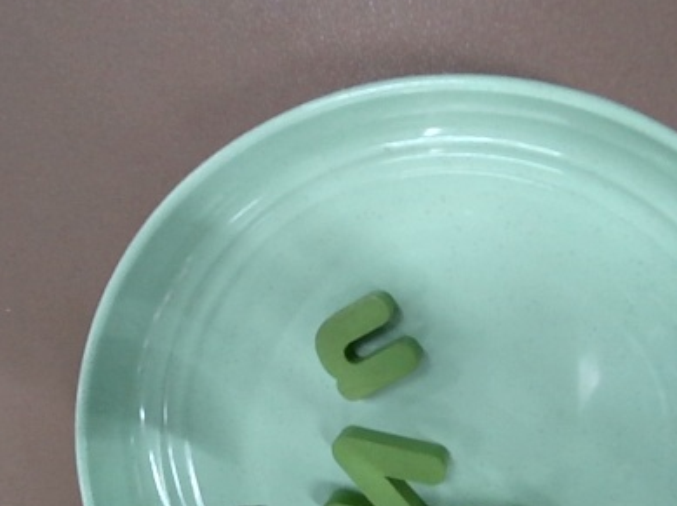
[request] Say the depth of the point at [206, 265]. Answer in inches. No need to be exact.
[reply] 7 in
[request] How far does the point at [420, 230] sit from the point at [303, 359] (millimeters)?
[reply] 49 mm
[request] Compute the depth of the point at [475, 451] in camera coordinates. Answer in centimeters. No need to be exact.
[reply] 18 cm
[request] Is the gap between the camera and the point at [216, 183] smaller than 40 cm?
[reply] Yes
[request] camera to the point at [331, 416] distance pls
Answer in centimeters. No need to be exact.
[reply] 19 cm
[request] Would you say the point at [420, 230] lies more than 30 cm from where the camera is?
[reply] No
